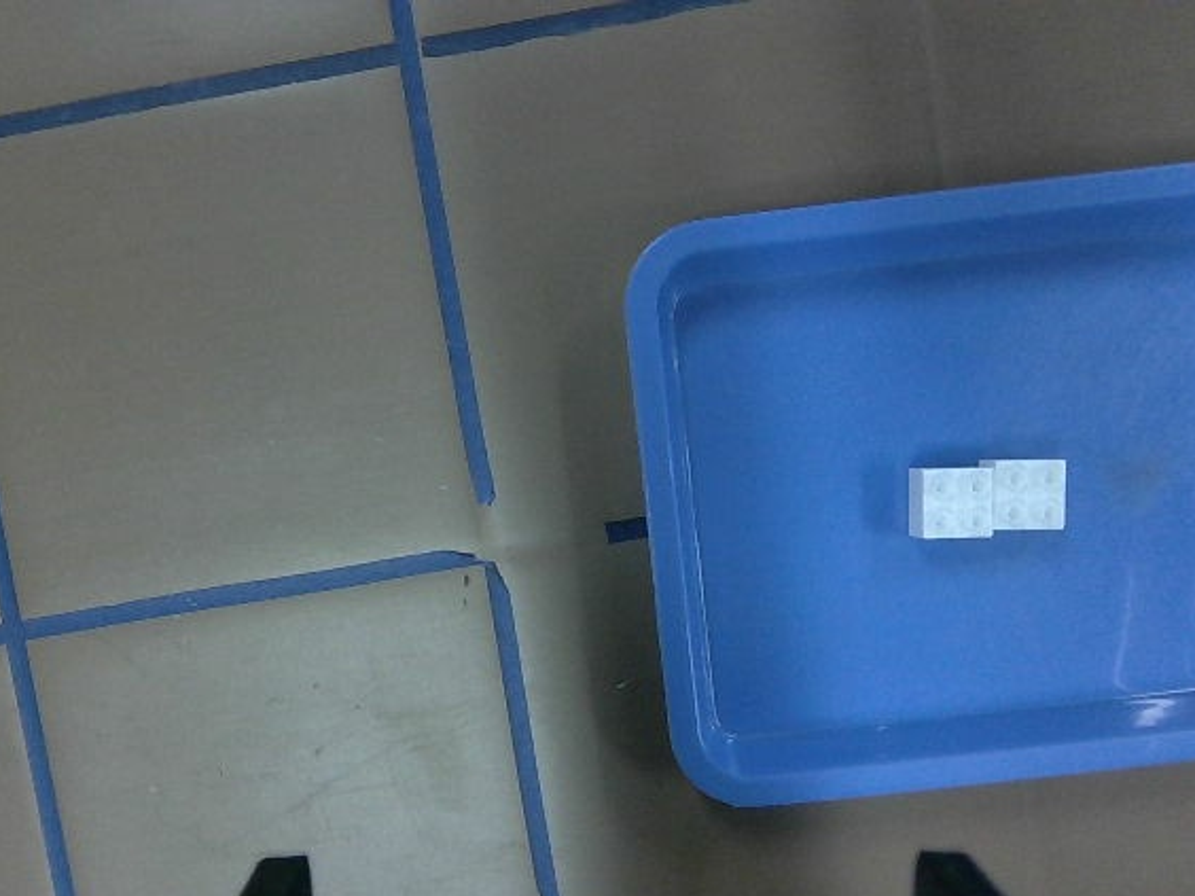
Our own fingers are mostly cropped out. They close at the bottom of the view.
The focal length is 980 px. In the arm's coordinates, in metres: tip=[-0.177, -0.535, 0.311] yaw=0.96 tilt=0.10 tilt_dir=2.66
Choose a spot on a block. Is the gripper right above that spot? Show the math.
Block: pixel (948, 498)
Where the gripper would land: (581, 618)
Gap right in the picture ≈ 0.168 m
Gap up in the picture ≈ 0.055 m
Picture right, in the arm's axes = (cos(yaw), sin(yaw)) = (cos(0.96), sin(0.96)) = (0.574, 0.819)
Picture up, in the arm's axes = (-sin(yaw), cos(yaw)) = (-0.819, 0.574)
Move = gap right × picture right + gap up × picture up = 0.168 × (0.574, 0.819) + 0.055 × (-0.819, 0.574) = (0.051, 0.169) m
Target = tip + move = (-0.177, -0.535) + (0.051, 0.169) = (-0.126, -0.366) m
Length of the move = √(0.051² + 0.169²) = 0.177 m
Lined up (within 0.02 m)? 0.177 ≥ 0.02, so no
